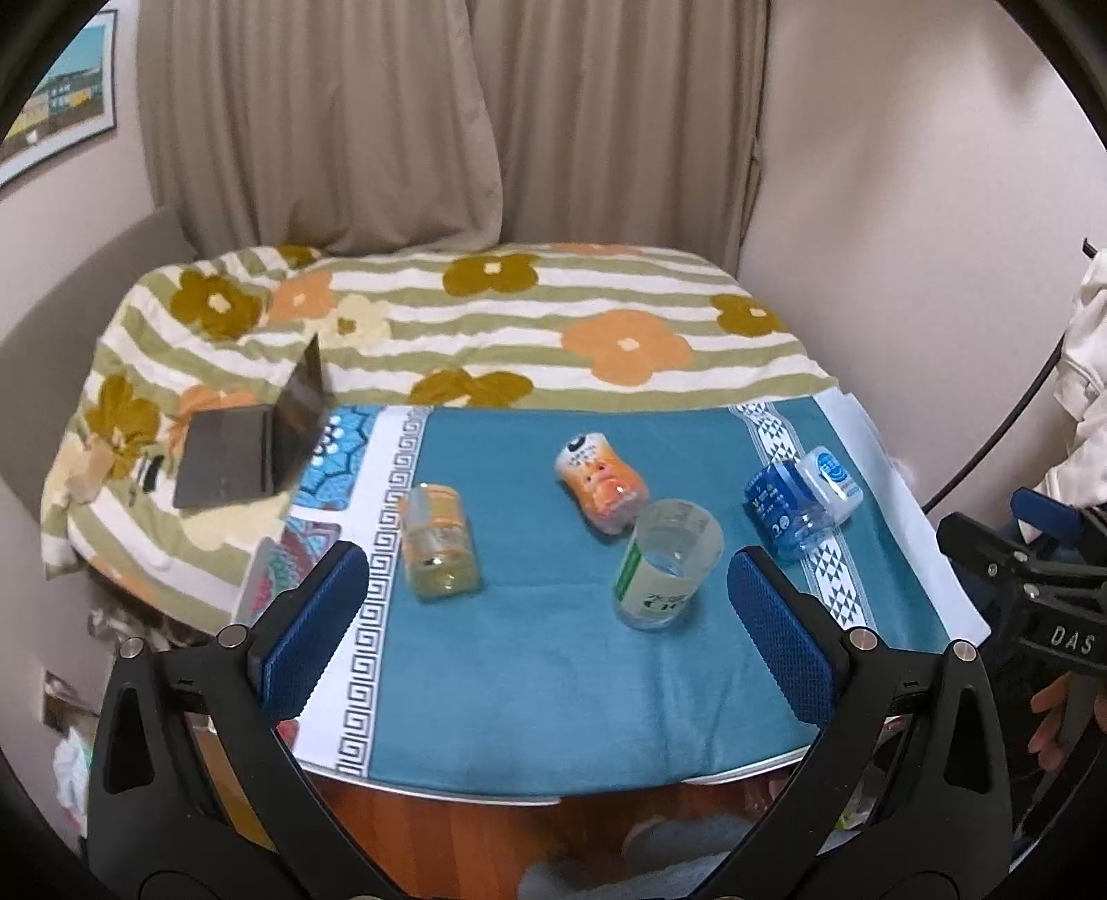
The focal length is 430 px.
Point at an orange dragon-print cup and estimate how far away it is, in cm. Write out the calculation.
Location: (609, 491)
Edge pixels: (578, 501), (624, 462)
Apparent size = sqrt((624 - 578)**2 + (501 - 462)**2) = 60 px
Physical size ~ 5.3 cm
Depth = focal length * physical size / apparent size = 430 * 5.3 / 60 = 38.0 cm
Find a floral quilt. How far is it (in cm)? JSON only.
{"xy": [544, 326], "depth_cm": 96.1}
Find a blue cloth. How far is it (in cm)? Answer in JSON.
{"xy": [517, 689], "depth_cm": 28.3}
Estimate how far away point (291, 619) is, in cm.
6.9
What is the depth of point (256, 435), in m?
0.718
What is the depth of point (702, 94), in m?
1.062
